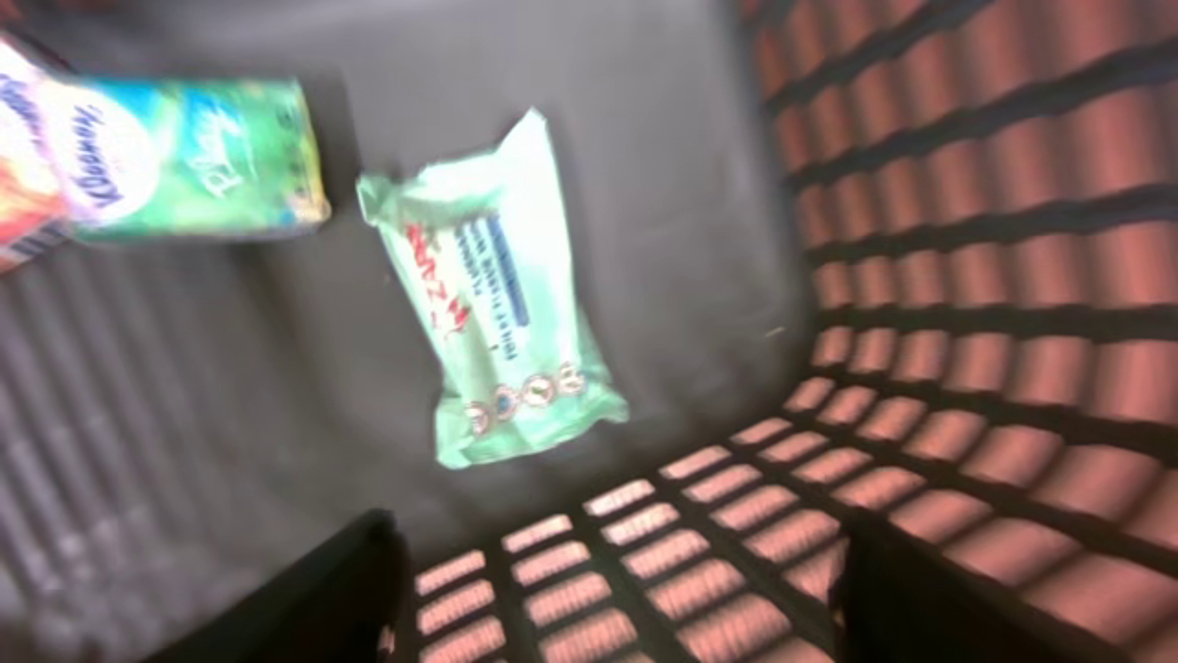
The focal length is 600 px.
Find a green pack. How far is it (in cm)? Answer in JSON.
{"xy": [501, 297], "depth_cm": 24.9}
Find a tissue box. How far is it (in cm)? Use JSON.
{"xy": [175, 155], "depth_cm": 18.7}
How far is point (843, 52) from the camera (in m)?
0.223
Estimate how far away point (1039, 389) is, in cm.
18.7
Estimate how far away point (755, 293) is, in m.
0.290
